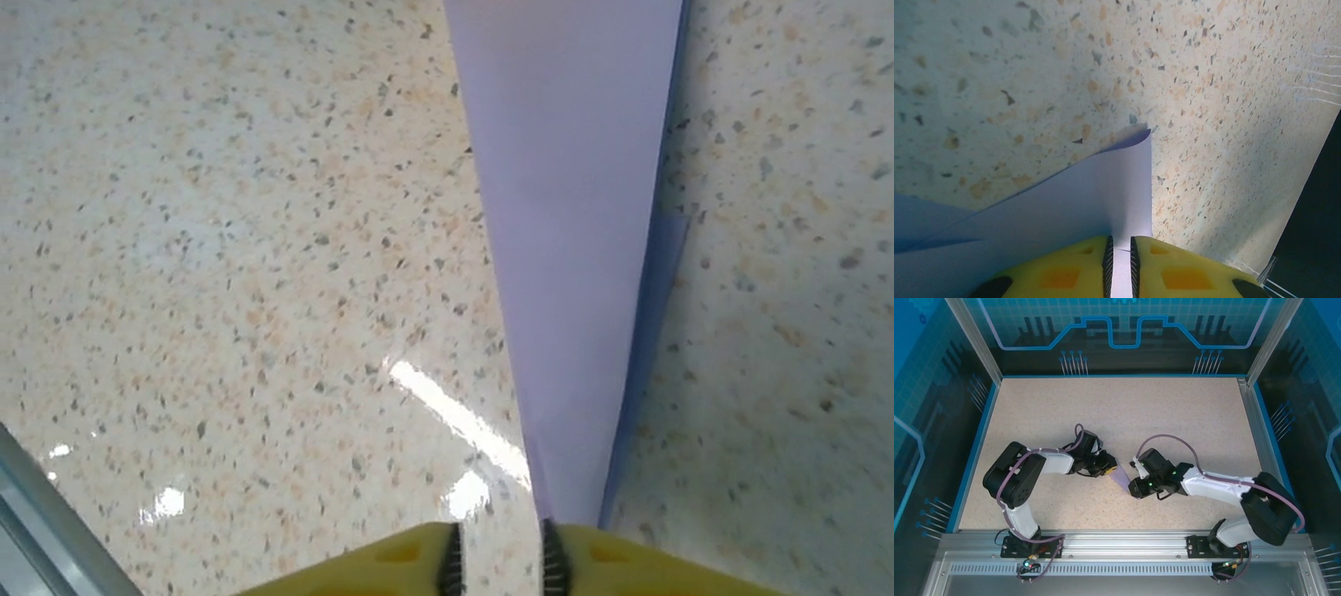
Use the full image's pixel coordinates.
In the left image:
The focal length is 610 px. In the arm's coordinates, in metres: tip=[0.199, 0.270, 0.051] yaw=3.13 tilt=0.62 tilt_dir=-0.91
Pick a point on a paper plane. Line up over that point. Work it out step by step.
Paper plane: pixel (570, 184)
Spot straight below the gripper: (583, 487)
Error right in the picture ≈ -0.002 m
Error up in the picture ≈ 0.066 m
Picture right, in the arm's axes = (cos(yaw), sin(yaw)) = (cos(3.13), sin(3.13)) = (-1.000, 0.012)
Picture up, in the arm's axes = (-sin(yaw), cos(yaw)) = (-0.012, -1.000)
Move = error right × picture right + error up × picture up = -0.002 × (-1.000, 0.012) + 0.066 × (-0.012, -1.000) = (0.001, -0.066) m
Target = tip + move = (0.199, 0.270) + (0.001, -0.066) = (0.200, 0.204) m
Length of the move = √(0.001² + (-0.066)²) = 0.066 m
Lined up to begin with (within 0.02 m)? 0.066 ≥ 0.02, so no
